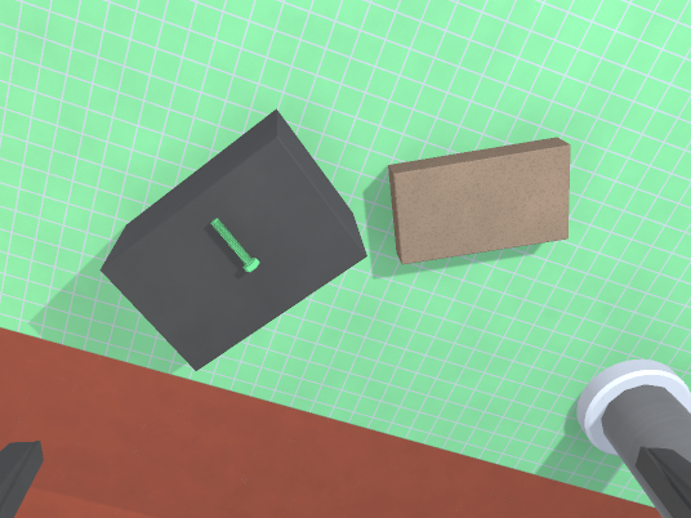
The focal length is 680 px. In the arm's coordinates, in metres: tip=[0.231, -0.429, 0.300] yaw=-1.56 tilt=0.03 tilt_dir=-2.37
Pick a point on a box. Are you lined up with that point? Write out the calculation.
Box: at (266, 224)
Where the gripper would land: (289, 96)
Offset right in the image: about -0.017 m
Offset up in the image: about -0.063 m
Image right, in the arm's axes = (cos(yaw), sin(yaw)) = (cos(-1.56), sin(-1.56)) = (0.011, -1.000)
Image up, in the arm's axes = (-sin(yaw), cos(yaw)) = (1.000, 0.011)
Move = offset right * image right + offset up * image up = -0.017 * (0.011, -1.000) + (-0.063) * (1.000, 0.011) = (-0.063, 0.016) m
New position = tip + move = (0.231, -0.429) + (-0.063, 0.016) = (0.168, -0.413) m
Distance to move = sqrt((-0.063)^2 + 0.016^2) = 0.065 m
Lined up (within 0.02 m)? 0.065 >= 0.02, so no
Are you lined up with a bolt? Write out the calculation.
Bolt: at (236, 246)
Where the gripper would land: (289, 96)
Offset right in the image: about -0.035 m
Offset up in the image: about -0.075 m
Image right, in the arm's axes = (cos(yaw), sin(yaw)) = (cos(-1.56), sin(-1.56)) = (0.011, -1.000)
Image up, in the arm's axes = (-sin(yaw), cos(yaw)) = (1.000, 0.011)
Move = offset right * image right + offset up * image up = -0.035 * (0.011, -1.000) + (-0.075) * (1.000, 0.011) = (-0.075, 0.034) m
New position = tip + move = (0.231, -0.429) + (-0.075, 0.034) = (0.156, -0.395) m
Distance to move = sqrt((-0.075)^2 + 0.034^2) = 0.082 m
Lined up (within 0.02 m)? 0.082 >= 0.02, so no
